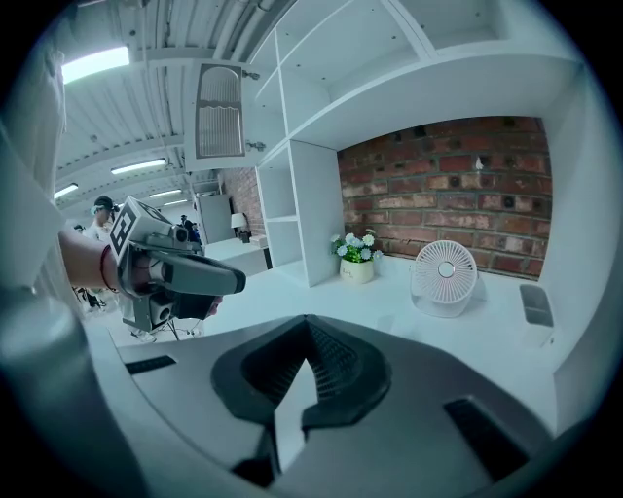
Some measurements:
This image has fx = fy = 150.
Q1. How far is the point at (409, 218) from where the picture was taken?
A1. 474 mm

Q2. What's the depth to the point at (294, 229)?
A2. 767 mm

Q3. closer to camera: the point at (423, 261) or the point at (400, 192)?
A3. the point at (423, 261)

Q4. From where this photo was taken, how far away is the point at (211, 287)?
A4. 129 mm

